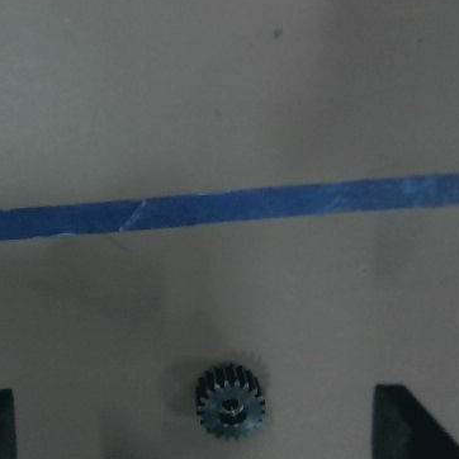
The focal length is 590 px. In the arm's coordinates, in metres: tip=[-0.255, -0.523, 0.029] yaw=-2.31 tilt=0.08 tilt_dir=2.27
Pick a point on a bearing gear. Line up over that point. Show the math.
Bearing gear: at (230, 392)
Spot straight below the gripper: (183, 346)
Offset right in the image ≈ 0.014 m
Offset up in the image ≈ -0.012 m
Image right, in the arm's axes = (cos(yaw), sin(yaw)) = (cos(-2.31), sin(-2.31)) = (-0.674, -0.739)
Image up, in the arm's axes = (-sin(yaw), cos(yaw)) = (0.739, -0.674)
Move = offset right × image right + offset up × image up = 0.014 × (-0.674, -0.739) + (-0.012) × (0.739, -0.674) = (-0.018, -0.002) m
New position = tip + move = (-0.255, -0.523) + (-0.018, -0.002) = (-0.273, -0.525) m
Distance to move = √((-0.018)² + (-0.002)²) = 0.018 m
Lined up before moving (within 0.02 m)? 0.018 < 0.02, so yes
